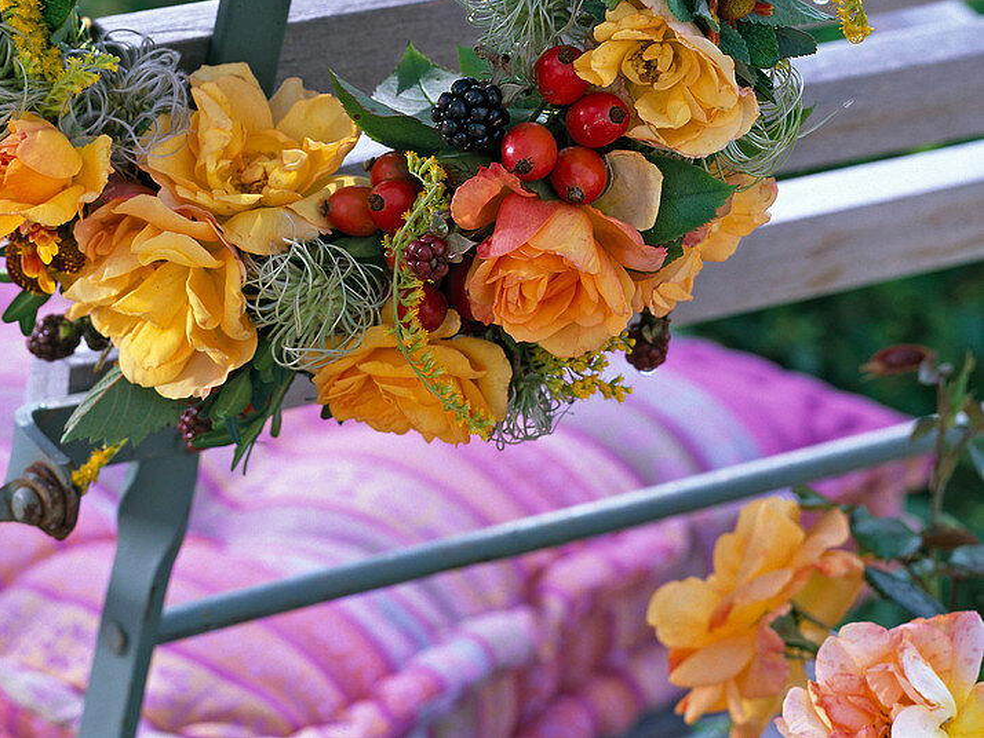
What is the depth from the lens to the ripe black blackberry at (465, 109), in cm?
142.4
